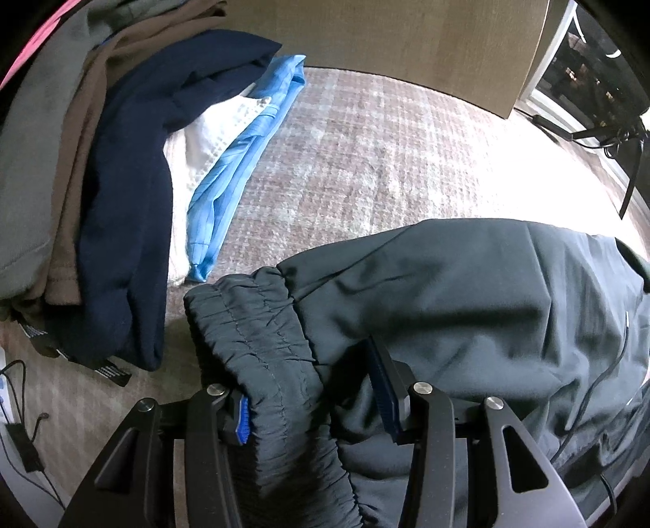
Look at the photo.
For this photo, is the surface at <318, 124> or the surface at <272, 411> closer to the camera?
surface at <272, 411>
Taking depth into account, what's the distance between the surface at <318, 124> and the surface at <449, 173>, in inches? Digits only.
4.5
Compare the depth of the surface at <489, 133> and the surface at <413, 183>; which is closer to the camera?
surface at <413, 183>
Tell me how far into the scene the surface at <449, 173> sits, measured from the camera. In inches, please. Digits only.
6.7
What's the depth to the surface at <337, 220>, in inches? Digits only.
6.1
